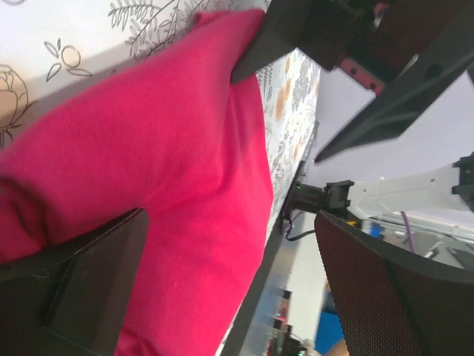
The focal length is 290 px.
am i left of the pink cloth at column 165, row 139
Answer: Nope
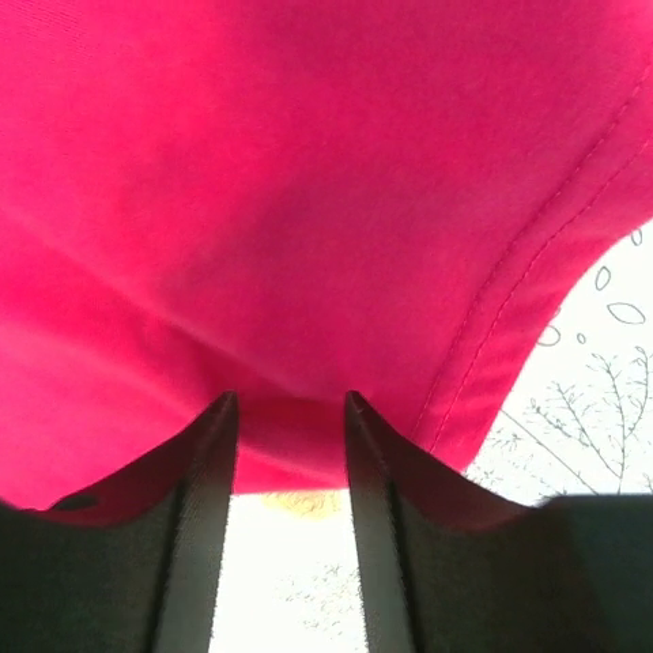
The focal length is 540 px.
am i left of the pink cloth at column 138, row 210
Answer: Nope
